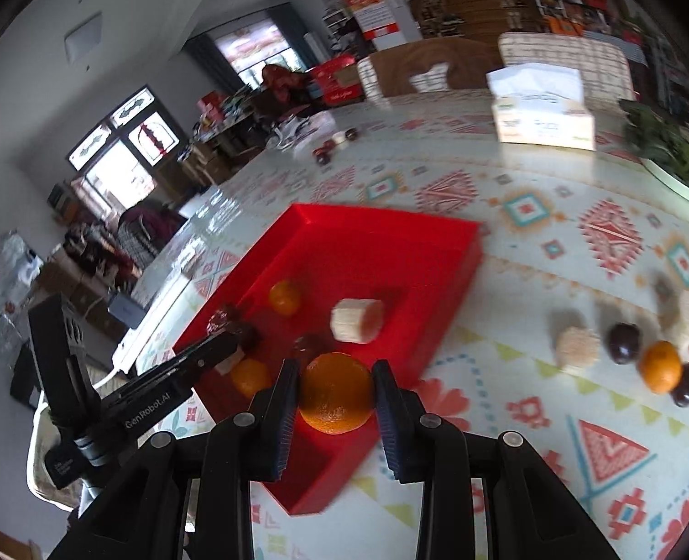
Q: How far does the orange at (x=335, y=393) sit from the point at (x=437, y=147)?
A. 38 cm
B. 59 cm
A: A
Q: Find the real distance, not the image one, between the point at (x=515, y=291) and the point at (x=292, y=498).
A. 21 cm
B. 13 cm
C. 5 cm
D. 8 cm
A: A
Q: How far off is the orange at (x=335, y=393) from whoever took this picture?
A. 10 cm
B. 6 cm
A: A
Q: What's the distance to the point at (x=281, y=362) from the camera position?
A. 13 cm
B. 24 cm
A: B
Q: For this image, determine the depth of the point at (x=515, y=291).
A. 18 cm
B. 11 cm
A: A
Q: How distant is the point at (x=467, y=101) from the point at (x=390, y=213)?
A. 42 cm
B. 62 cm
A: A
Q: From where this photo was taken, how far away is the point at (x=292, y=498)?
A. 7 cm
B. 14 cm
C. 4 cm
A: B
